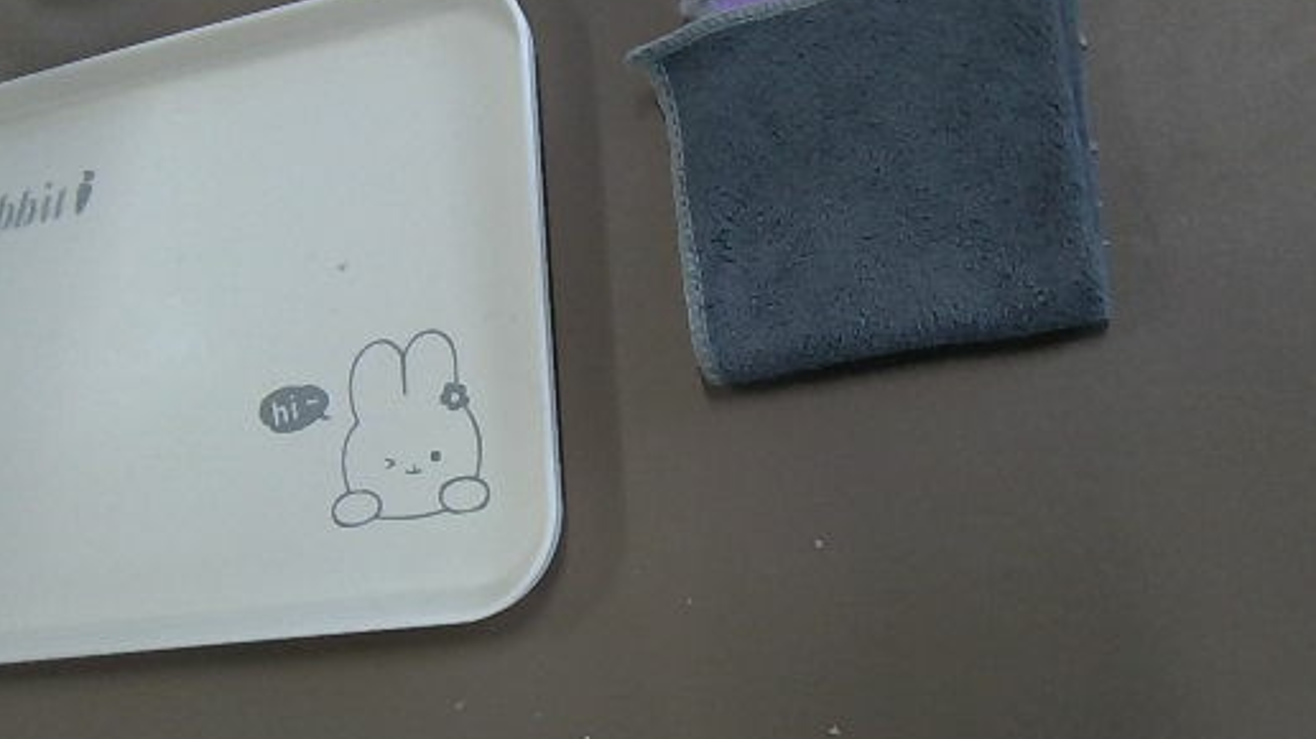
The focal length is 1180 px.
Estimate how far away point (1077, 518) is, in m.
0.336
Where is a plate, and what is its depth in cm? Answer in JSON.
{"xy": [258, 406], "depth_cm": 41.7}
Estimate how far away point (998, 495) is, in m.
0.343
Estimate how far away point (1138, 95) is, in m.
0.343
